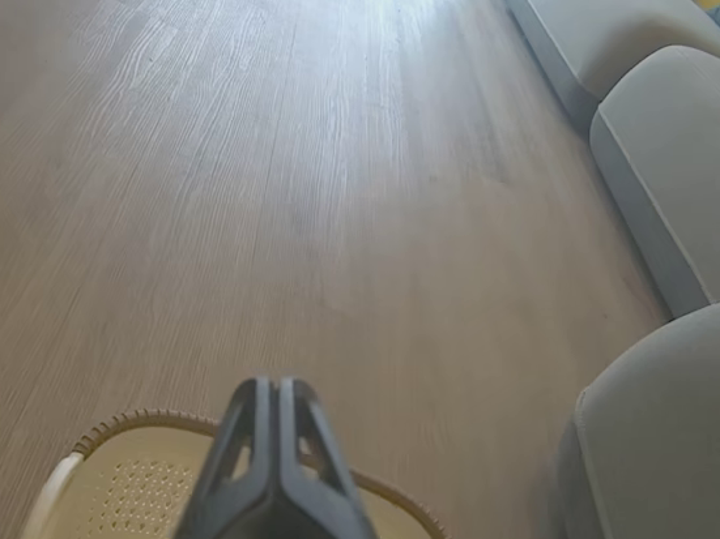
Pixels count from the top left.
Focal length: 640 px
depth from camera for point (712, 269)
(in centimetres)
117.6 centimetres
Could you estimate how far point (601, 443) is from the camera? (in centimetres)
68.2 centimetres
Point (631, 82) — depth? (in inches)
63.1 inches
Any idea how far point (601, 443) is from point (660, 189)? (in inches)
33.2 inches
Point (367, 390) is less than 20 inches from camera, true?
Nope
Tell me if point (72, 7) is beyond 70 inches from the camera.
Nope
